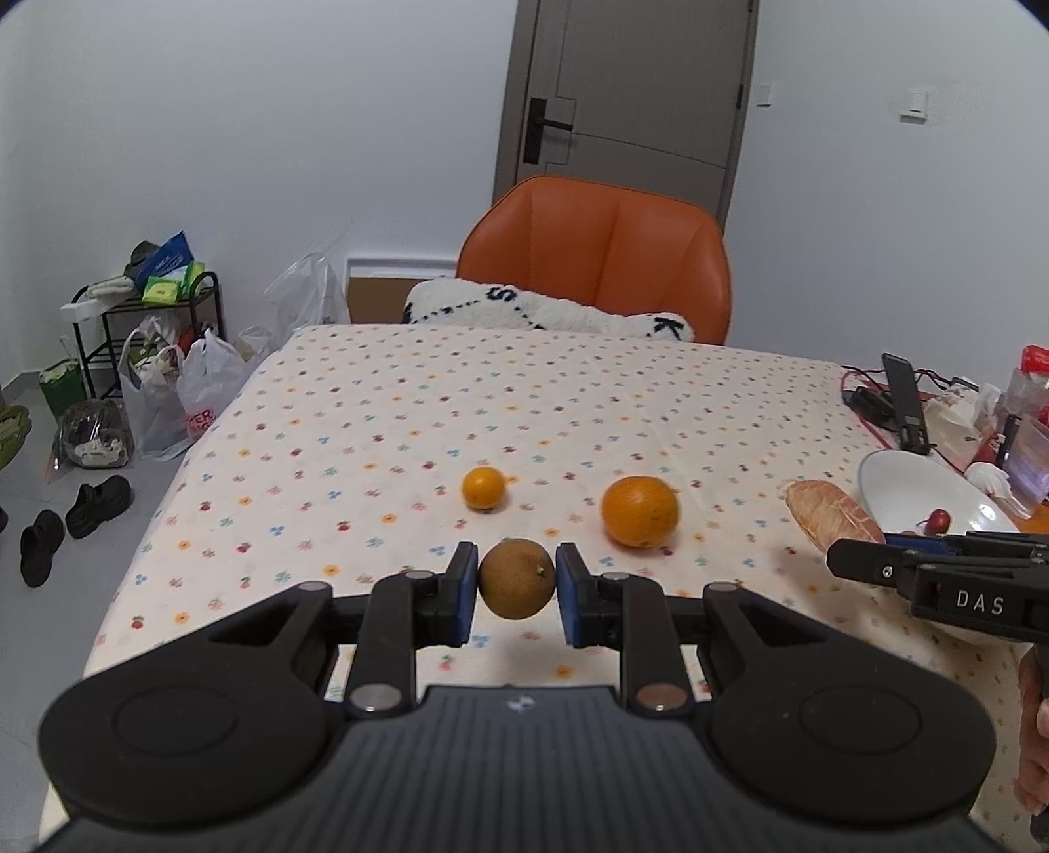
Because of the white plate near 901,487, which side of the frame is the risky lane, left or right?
right
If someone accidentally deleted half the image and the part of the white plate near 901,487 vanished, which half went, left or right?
right
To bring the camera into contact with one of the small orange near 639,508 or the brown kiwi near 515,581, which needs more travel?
the small orange
